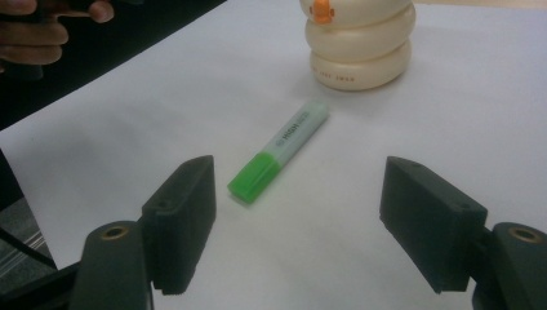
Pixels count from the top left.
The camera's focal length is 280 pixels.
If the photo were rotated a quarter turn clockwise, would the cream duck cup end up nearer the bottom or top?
Bottom.
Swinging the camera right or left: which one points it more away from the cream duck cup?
Left.
